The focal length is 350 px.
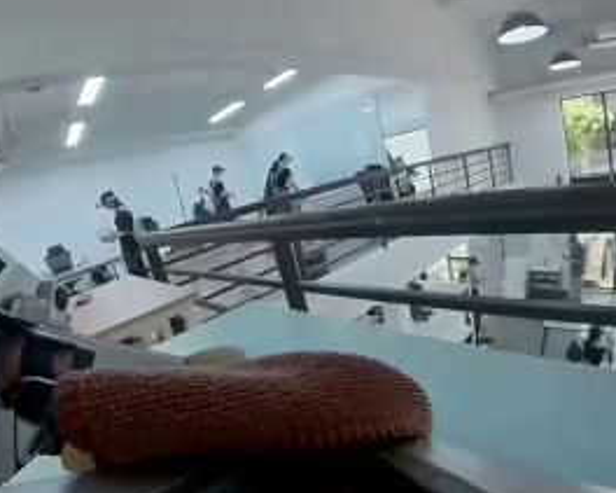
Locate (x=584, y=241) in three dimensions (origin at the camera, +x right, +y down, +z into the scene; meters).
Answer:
(5.259, -0.136, 5.670)

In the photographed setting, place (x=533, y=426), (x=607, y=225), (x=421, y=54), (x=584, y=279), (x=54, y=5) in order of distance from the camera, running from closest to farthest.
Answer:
(x=533, y=426) → (x=607, y=225) → (x=54, y=5) → (x=421, y=54) → (x=584, y=279)

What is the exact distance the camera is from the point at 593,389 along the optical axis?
15.99 inches

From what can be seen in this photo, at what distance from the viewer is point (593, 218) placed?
472 mm

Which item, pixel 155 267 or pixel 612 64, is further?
pixel 612 64

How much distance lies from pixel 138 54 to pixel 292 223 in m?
2.131

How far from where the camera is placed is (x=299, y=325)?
919 millimetres

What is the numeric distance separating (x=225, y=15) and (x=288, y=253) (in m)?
2.565

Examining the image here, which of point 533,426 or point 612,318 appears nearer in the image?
point 533,426

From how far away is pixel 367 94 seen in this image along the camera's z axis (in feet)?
18.223

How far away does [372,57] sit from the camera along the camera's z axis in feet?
12.640

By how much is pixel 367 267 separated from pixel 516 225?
116.71 inches

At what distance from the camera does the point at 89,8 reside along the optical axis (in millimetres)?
1985

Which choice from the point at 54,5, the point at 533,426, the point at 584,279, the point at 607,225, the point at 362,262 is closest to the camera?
the point at 533,426

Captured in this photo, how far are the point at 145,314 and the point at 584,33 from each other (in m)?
7.241

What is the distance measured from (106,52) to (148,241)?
4.442 feet

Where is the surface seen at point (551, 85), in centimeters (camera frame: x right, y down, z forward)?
(454.8, -308.9, 553.2)

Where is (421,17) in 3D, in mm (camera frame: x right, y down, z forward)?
(1590, -3300, 4456)

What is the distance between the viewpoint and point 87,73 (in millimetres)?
2064

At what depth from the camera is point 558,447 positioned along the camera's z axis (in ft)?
1.113

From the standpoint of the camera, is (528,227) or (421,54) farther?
(421,54)

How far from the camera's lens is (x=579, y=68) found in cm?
499.6

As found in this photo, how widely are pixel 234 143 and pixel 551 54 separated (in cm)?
605.4
